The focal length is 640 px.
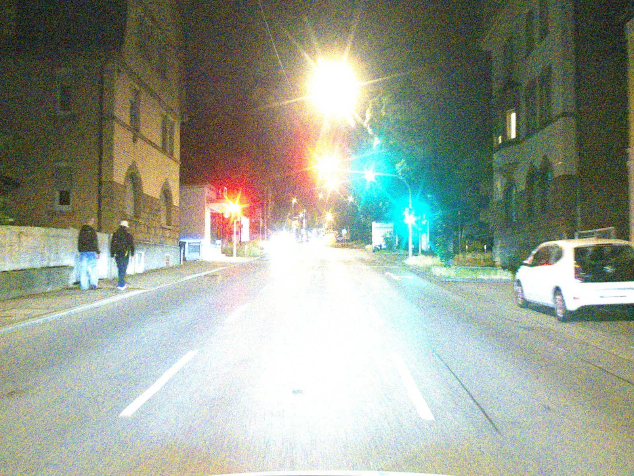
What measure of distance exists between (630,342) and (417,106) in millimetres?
18205

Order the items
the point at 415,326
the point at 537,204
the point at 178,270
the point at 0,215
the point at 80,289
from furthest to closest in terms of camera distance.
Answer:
the point at 178,270, the point at 537,204, the point at 80,289, the point at 0,215, the point at 415,326

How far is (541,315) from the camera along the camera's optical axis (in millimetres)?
13195

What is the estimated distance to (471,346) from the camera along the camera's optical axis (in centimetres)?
940

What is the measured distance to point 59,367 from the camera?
7.50m

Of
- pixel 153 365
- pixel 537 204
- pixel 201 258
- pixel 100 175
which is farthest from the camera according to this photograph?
pixel 201 258

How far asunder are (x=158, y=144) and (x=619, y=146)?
17.4 meters

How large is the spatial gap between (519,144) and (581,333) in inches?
672

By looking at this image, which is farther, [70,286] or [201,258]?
[201,258]

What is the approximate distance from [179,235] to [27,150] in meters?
9.81

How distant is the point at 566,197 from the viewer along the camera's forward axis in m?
21.6

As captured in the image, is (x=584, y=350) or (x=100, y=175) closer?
(x=584, y=350)

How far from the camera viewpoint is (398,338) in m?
9.93

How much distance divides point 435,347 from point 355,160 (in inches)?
2625

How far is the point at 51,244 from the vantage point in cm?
1602

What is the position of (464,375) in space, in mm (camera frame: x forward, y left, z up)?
(7365, -1687, -1500)

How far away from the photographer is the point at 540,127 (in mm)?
24176

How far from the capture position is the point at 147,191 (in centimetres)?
2483

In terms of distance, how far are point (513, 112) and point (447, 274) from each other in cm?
795

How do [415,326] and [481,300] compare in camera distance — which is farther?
[481,300]

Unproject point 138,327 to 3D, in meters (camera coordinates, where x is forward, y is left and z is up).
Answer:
(10.85, 3.04, -1.45)

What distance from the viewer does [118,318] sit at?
1200cm

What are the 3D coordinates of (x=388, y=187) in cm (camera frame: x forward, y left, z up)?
(5631, -625, 427)
